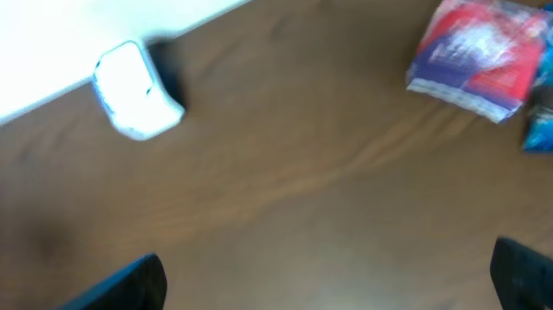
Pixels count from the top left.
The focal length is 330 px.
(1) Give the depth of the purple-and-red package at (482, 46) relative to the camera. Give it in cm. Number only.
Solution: 37.9
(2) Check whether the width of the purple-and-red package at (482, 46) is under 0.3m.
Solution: yes
